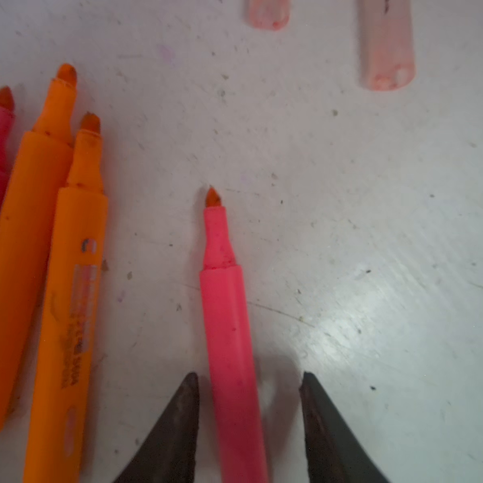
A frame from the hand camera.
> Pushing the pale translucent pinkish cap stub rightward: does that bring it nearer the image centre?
no
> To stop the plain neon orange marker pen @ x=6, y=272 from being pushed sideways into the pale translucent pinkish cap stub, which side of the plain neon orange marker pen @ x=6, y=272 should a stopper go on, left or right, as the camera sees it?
right
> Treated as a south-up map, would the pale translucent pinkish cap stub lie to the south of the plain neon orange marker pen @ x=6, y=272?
yes
